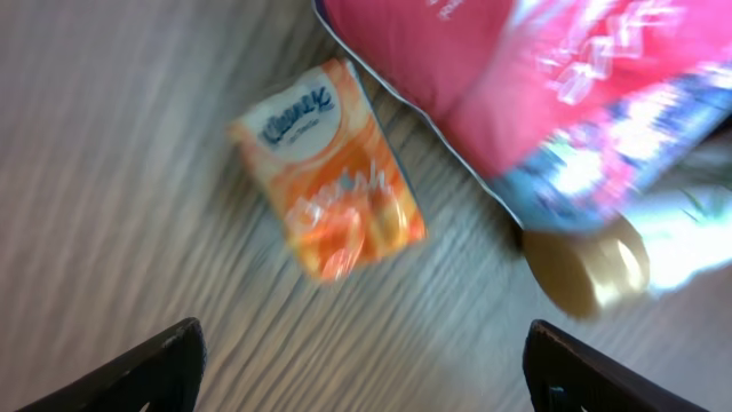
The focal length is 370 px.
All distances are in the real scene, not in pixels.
line length the spot at (321,129) to the spot at (56,62):
10.3 centimeters
the spot at (245,174) depth (from camera):
15.7 centimeters
farther item, the spot at (345,85) vs the spot at (364,324):
The spot at (364,324)
the spot at (56,62) distance from lens:
13.6 centimeters
